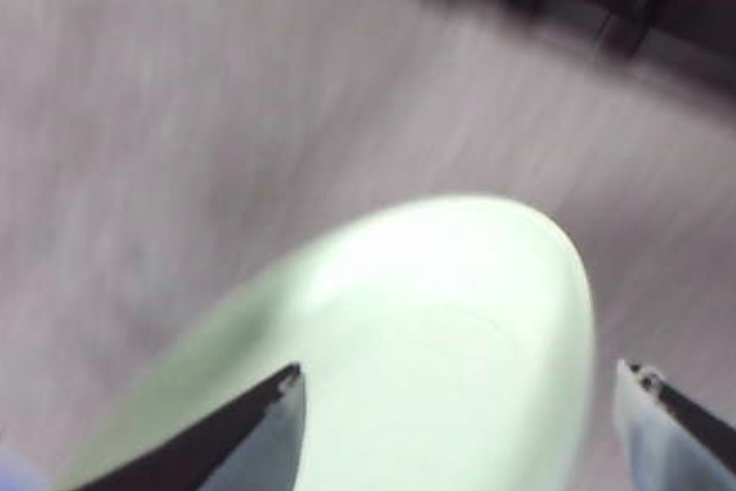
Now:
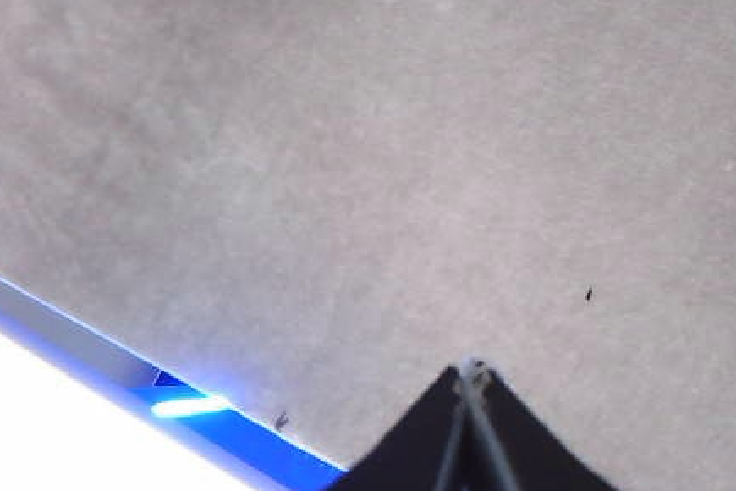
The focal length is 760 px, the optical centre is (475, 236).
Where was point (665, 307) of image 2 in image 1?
out of view
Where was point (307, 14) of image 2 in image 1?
hidden
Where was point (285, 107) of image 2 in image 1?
hidden
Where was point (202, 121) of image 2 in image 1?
hidden
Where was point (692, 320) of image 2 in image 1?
out of view
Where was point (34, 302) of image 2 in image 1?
out of view
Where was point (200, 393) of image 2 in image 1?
out of view
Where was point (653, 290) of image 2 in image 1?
out of view
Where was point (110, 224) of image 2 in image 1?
hidden
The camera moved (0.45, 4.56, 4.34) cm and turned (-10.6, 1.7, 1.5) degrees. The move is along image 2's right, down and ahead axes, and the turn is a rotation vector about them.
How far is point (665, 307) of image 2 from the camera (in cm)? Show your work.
Match in image 1: out of view, so can't triangulate
Depth by eye ≈ 35.5 cm
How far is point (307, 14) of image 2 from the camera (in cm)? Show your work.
Match in image 1: hidden, so can't triangulate
Depth by eye ≈ 38.6 cm
